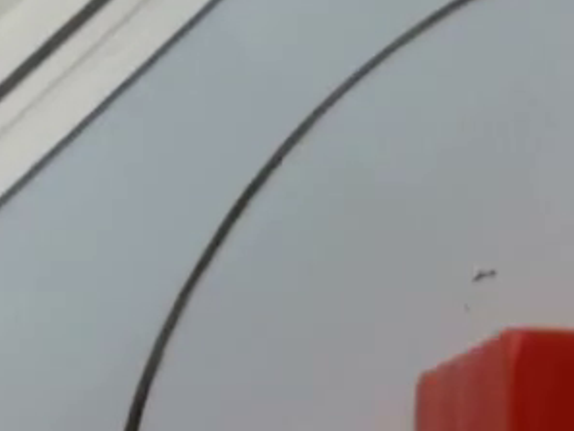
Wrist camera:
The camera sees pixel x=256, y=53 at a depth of 0.150 m.
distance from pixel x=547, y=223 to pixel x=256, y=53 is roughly 0.042 m
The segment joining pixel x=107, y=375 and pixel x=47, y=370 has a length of 0.007 m.
